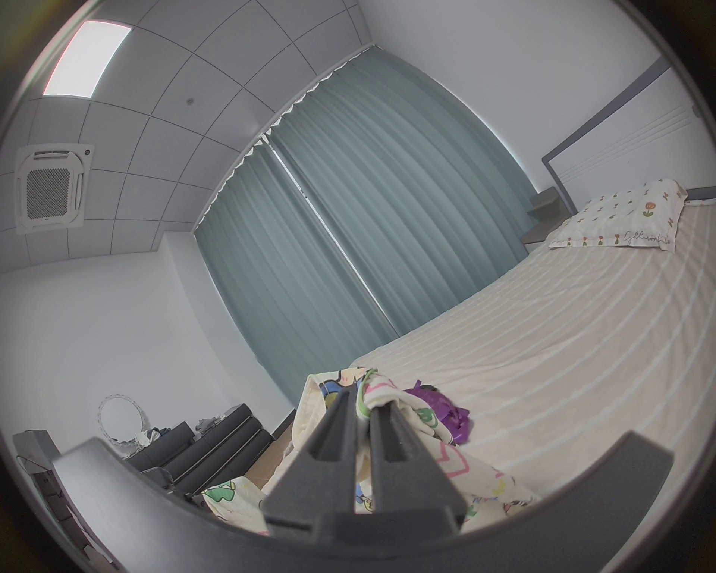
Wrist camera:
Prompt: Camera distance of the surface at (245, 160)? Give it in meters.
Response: about 1.79 m

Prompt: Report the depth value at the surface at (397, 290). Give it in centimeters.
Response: about 153 cm

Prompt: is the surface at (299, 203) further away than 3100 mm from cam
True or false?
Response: false

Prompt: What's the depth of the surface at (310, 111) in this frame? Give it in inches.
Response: about 59 in

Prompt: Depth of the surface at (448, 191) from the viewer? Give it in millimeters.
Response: about 1302 mm

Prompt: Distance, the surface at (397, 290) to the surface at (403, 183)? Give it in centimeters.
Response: about 85 cm

